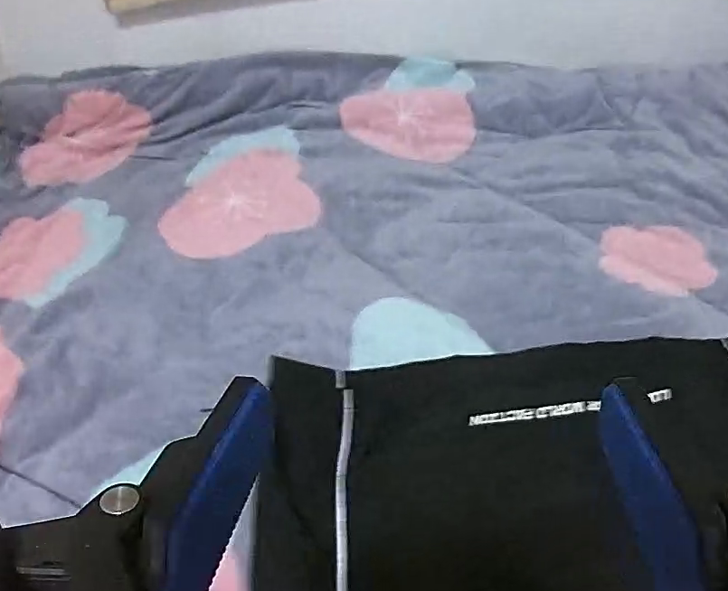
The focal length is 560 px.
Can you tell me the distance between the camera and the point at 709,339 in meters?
0.545

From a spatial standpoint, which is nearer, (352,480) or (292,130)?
(352,480)

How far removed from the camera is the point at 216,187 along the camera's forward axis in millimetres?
824

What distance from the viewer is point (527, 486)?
0.468 m

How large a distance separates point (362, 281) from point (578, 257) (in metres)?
0.270

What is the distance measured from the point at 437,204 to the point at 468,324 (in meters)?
0.211

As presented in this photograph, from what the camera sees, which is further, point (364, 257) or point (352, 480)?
point (364, 257)

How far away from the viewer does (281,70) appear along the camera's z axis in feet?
3.124

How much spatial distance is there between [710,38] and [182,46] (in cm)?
104.2

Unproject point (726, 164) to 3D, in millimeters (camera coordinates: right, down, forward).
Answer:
(564, -198, 729)

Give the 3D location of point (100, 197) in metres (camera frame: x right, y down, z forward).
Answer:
(-0.446, -0.152, 0.862)

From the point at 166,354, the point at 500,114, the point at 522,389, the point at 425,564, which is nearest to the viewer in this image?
the point at 425,564

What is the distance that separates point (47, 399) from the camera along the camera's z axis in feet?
1.977

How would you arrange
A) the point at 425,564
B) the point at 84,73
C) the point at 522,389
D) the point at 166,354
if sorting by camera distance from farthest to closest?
the point at 84,73 → the point at 166,354 → the point at 522,389 → the point at 425,564

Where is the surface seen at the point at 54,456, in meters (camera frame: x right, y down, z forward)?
(-0.355, 0.189, 0.553)

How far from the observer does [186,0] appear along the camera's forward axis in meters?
0.900

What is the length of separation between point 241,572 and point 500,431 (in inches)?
10.89

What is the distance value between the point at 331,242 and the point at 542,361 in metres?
0.309

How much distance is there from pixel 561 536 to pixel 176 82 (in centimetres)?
95.5

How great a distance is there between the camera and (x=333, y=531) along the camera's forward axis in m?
0.461

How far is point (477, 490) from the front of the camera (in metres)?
0.473

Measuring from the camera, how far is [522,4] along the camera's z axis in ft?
2.867
